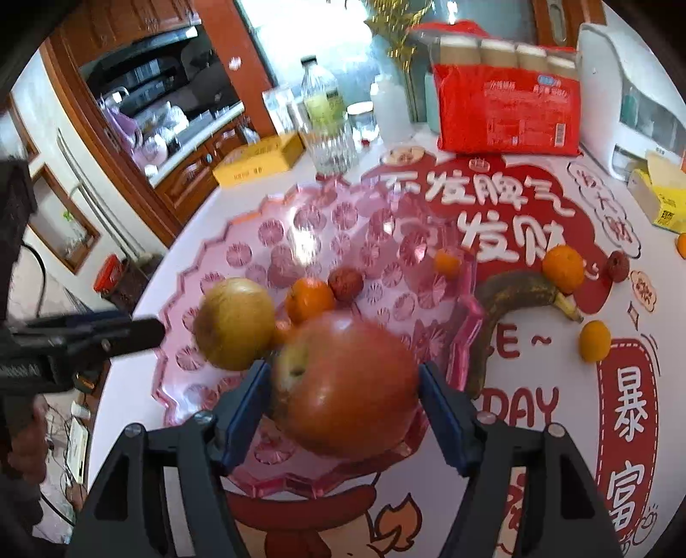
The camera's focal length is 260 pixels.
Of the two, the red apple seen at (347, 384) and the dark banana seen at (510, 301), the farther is the dark banana.
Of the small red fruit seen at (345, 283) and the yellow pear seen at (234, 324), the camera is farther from the small red fruit.
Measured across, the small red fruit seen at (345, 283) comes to 3.1 cm.
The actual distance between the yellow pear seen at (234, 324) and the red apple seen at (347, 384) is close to 10.5 cm.
